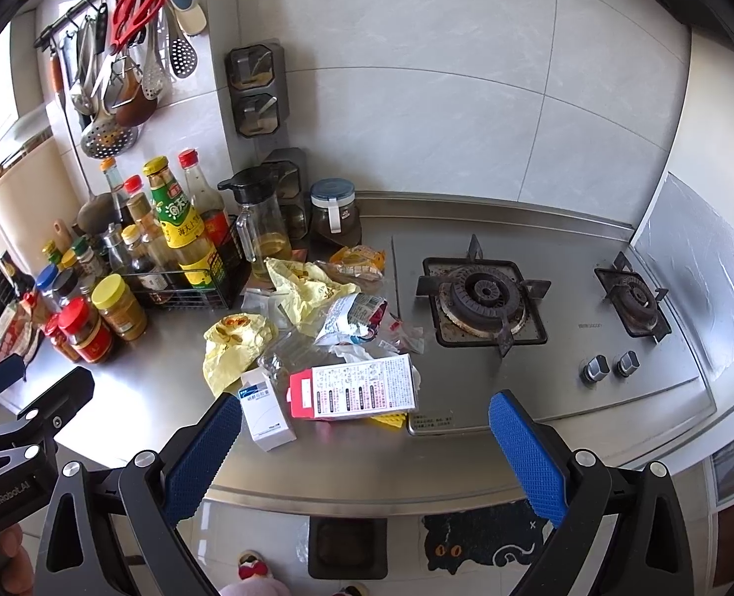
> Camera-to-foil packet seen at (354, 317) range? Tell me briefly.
374 mm from the camera.
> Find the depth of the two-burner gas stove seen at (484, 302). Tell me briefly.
About 467 mm from the camera.
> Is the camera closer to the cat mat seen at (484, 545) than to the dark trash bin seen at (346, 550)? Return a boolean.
False
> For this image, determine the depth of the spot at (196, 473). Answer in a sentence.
It's 71 mm away.
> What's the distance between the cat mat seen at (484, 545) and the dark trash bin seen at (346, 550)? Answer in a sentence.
It's about 544 mm.
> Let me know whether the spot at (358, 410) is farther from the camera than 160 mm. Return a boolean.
True
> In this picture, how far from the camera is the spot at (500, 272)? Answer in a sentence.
I'd estimate 503 mm.
